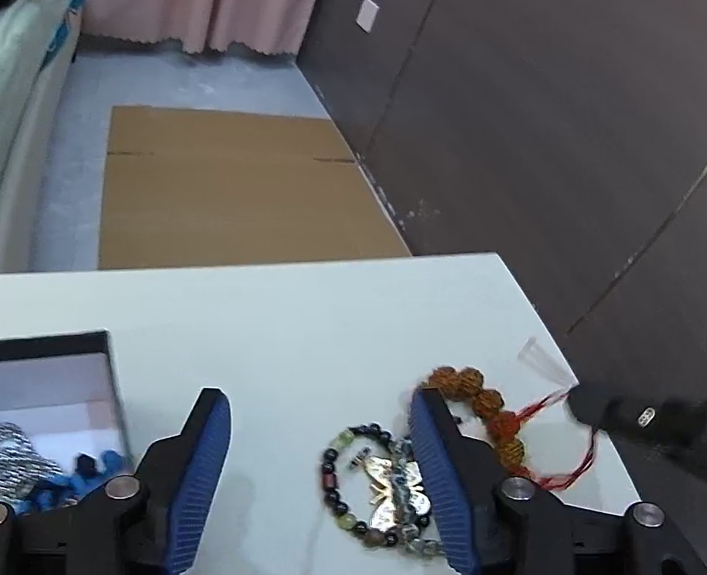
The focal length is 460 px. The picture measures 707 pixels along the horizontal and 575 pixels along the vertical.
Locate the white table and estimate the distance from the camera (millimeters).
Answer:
(253,328), 259 millimeters

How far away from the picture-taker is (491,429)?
0.850ft

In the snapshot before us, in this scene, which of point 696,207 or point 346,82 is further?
point 346,82

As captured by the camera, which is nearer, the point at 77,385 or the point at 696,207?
the point at 77,385

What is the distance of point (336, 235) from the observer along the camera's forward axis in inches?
40.39

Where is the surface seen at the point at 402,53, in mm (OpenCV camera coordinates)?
(131, -585, 1050)

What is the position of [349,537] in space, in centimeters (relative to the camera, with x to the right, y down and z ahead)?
(0.0, 12.0, 19.8)

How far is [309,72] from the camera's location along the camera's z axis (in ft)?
4.97

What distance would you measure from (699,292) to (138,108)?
4.347 ft

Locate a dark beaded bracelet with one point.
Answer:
(339, 481)

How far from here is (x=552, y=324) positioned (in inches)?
28.88

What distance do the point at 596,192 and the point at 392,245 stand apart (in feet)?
1.71

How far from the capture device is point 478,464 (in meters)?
0.09

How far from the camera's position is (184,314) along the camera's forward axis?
0.25 metres

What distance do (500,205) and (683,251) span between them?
0.38 meters

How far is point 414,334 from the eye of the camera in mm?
297

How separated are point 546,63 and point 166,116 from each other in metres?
0.96

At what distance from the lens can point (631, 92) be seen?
55.8 centimetres

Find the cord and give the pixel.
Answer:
[568, 448]

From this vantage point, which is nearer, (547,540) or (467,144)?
(547,540)

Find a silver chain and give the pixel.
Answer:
(14,458)
